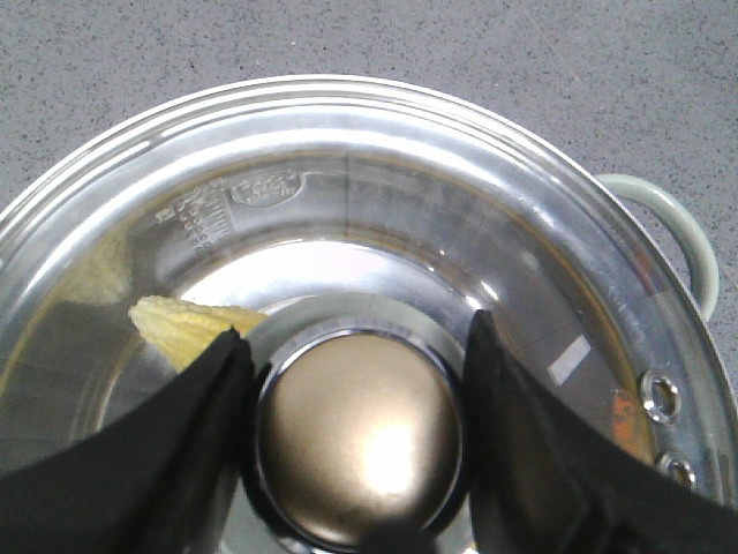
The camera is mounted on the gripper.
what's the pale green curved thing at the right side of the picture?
it's a side handle on the pot.
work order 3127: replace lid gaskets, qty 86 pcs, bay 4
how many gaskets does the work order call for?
86 pcs
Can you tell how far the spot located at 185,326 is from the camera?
Approximately 223 mm.
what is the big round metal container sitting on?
a grey speckled surface
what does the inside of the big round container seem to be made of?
shiny metal, maybe stainless steel
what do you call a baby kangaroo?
a joey
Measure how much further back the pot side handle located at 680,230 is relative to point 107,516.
I'd say 155 mm.
